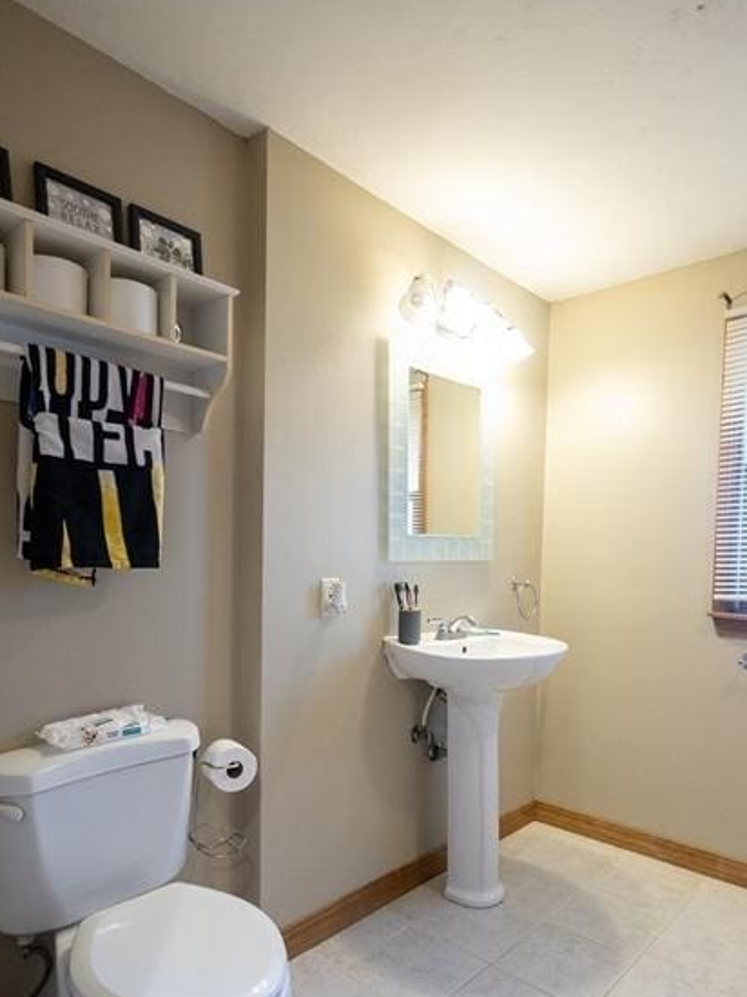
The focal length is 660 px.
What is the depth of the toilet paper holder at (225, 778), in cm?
169.4
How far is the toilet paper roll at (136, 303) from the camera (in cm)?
147.7
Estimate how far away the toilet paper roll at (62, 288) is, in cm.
136.7
